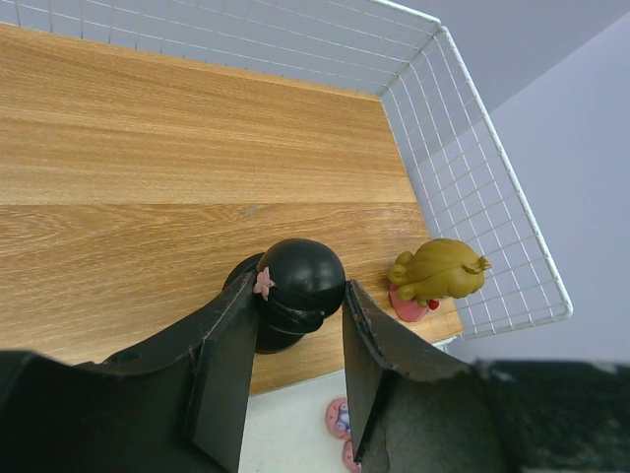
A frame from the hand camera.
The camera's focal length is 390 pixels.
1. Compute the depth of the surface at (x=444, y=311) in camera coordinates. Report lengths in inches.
9.8 in
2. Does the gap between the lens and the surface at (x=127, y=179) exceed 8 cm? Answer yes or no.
yes
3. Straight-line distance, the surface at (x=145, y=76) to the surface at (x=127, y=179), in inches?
2.6 in
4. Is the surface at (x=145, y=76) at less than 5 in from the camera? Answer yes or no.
no
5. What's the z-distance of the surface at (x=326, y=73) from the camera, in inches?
10.6 in
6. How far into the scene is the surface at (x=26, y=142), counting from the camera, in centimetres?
16.4 cm
